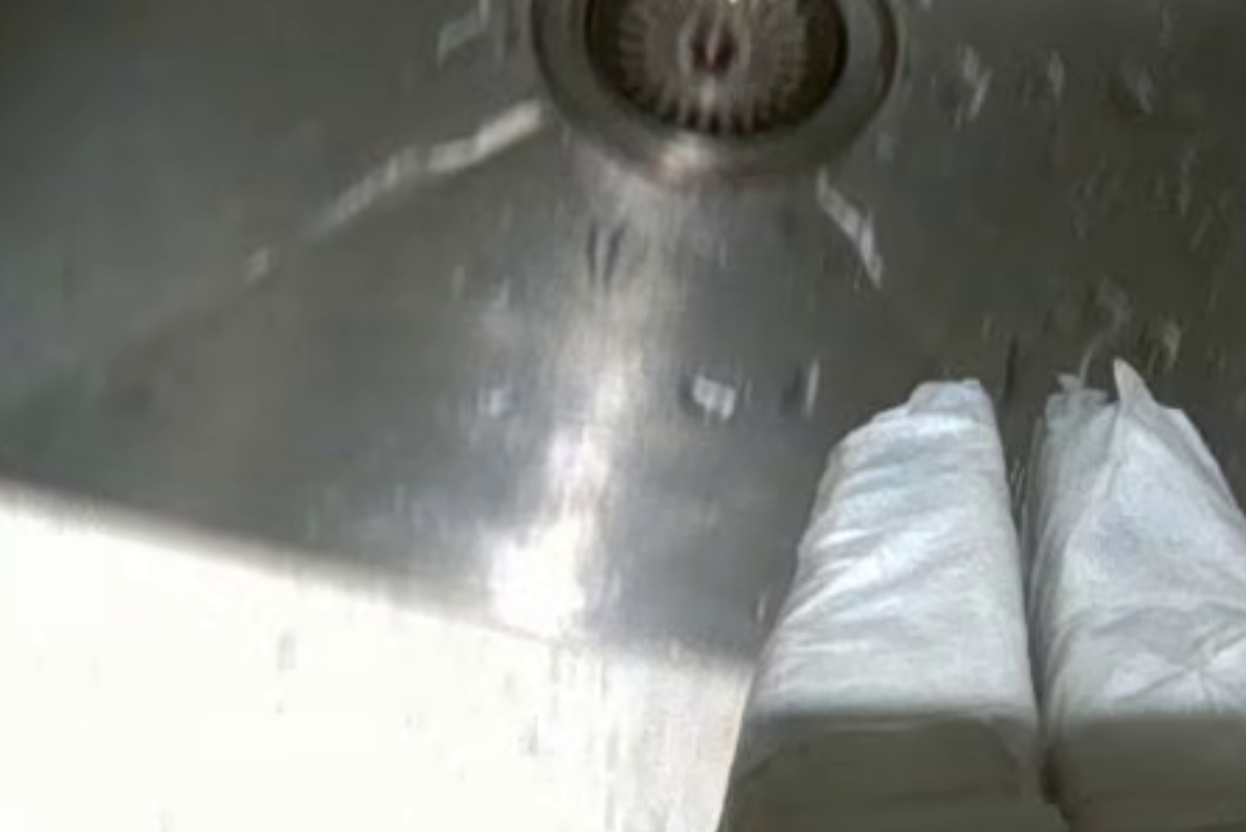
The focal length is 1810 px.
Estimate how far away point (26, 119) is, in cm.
55.6
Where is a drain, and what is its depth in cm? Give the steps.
Position in the image: (718, 43)
Endpoints: (536, 26), (889, 26)
Size in the image = 889 - 536 = 353 px
Actual size ≈ 11.9 cm
Distance = focal length × actual size / size in the image = 1810 × 11.9 / 353 = 61.0 cm
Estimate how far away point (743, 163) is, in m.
0.587
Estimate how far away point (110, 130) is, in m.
0.558
